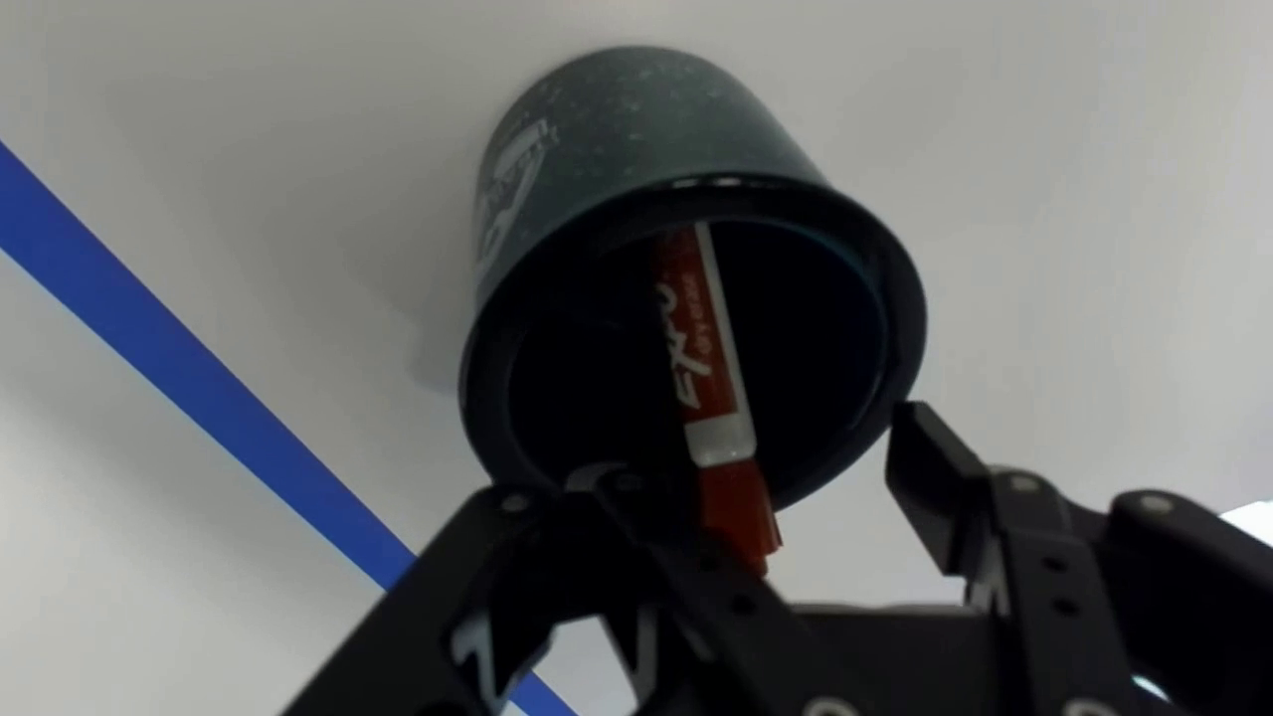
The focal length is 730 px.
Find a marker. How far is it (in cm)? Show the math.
Location: (696, 329)
Endpoints: (681, 409), (745, 395)
Size in pixels = sqrt((745 - 681)^2 + (409 - 395)^2) = 66 px
True size ≈ 1.6 cm
Distance from the camera = focal length * true size / size in pixels = 730 * 1.6 / 66 = 17.7 cm
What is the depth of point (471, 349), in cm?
13.8
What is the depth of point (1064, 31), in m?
0.215
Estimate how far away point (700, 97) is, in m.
0.161
